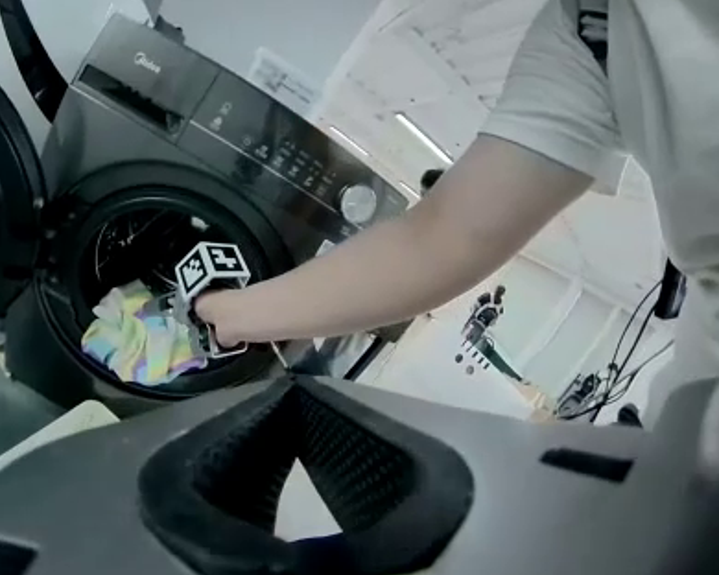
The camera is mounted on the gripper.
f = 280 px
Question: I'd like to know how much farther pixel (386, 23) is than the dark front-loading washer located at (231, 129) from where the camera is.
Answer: The depth of pixel (386, 23) minus the depth of the dark front-loading washer located at (231, 129) comes out to 1495 millimetres.

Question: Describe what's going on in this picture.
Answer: A person in a white T-shirt reaches toward the open door of a dark front-loading washer, with a cube of black-and-white markers at their hand and a pastel cloth at the opening.

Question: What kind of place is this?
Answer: An indoor space with white walls and strip lights on the ceiling.

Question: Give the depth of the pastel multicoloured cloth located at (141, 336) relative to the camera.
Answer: The camera is separated from the pastel multicoloured cloth located at (141, 336) by 412 millimetres.

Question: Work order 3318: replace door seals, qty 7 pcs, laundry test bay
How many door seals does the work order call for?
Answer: 7 pcs

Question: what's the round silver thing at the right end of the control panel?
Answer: A control knob

